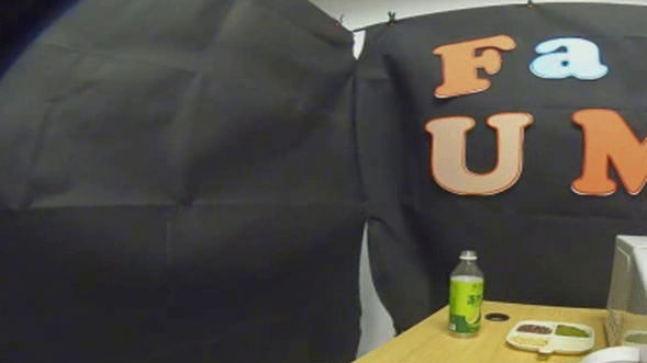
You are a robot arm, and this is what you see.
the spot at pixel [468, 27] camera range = 104.7 centimetres.
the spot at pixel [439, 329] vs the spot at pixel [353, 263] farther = The spot at pixel [353, 263].
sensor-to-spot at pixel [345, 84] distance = 133.1 centimetres.
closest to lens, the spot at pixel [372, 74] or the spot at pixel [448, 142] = The spot at pixel [448, 142].
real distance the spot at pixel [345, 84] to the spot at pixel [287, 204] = 59.9 centimetres.
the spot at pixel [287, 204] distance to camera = 103.7 centimetres.
